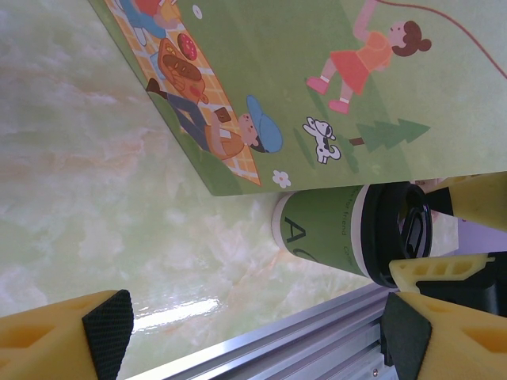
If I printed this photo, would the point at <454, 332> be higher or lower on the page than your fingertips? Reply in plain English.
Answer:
The point at <454, 332> is lower in the photo.
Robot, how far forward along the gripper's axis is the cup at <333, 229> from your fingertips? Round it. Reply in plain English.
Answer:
Along the gripper's pointing direction, the cup at <333, 229> lies ahead of the fingertips by 12 centimetres.
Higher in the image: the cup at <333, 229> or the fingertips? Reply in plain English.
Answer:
The cup at <333, 229> is higher in the image.
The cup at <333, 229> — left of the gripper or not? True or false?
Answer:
False
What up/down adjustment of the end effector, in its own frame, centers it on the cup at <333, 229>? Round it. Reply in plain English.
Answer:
The up/down offset of the cup at <333, 229> from the tool axis, in the gripper frame, is 7 centimetres down.
